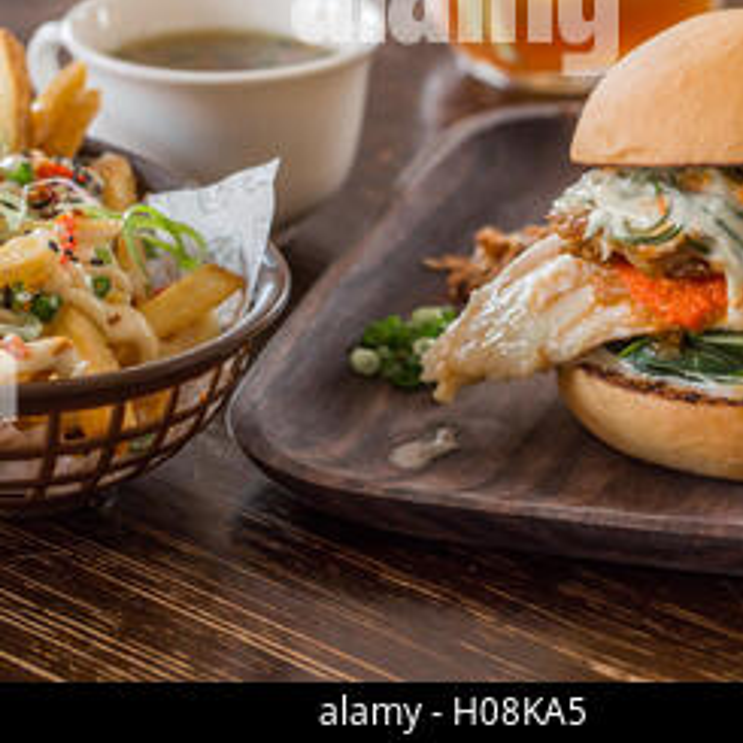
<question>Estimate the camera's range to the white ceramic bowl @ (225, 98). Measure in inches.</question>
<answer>~37.2 inches.</answer>
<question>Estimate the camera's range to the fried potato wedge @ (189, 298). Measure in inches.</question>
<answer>~32.4 inches.</answer>
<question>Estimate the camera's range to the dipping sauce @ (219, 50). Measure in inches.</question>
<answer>~39.9 inches.</answer>
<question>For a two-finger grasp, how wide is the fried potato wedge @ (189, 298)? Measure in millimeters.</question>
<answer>~11 millimeters.</answer>
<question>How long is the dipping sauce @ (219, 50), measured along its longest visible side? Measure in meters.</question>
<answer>~0.069 meters.</answer>
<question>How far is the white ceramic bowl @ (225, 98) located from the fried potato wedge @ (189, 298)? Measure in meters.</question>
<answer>~0.132 meters.</answer>
